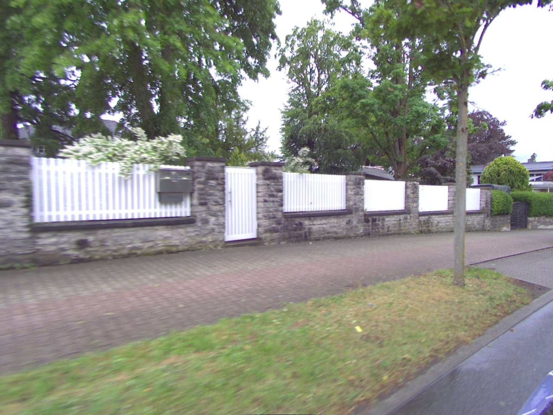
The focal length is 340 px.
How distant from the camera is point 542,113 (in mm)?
17447

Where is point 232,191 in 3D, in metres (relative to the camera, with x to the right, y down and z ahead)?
(-1.03, -0.37, 8.13)

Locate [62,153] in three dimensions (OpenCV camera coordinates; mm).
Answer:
(-3869, -938, 6301)

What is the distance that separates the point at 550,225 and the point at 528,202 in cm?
354

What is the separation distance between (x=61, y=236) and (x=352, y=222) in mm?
7852

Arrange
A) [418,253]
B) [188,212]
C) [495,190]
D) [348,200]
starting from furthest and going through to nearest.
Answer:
[495,190]
[348,200]
[418,253]
[188,212]

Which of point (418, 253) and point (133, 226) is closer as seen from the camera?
point (133, 226)

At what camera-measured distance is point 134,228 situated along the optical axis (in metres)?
6.62

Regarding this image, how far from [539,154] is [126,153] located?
2891 inches

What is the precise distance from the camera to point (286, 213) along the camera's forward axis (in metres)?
9.06

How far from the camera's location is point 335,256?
758 cm

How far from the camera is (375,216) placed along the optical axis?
456 inches

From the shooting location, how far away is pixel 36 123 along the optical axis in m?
21.1

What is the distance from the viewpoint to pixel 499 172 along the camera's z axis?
93.4 feet

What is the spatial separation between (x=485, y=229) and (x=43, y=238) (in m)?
18.2

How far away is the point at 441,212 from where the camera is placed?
46.9 ft

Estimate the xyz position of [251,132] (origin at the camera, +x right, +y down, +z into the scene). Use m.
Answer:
(-1.73, -5.04, 23.95)

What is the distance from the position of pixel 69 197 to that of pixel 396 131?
1655cm

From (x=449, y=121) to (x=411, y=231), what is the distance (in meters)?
9.70

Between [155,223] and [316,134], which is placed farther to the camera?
[316,134]

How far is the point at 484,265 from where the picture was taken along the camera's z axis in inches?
317

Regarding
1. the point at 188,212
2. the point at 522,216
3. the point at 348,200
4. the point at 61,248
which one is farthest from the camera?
the point at 522,216
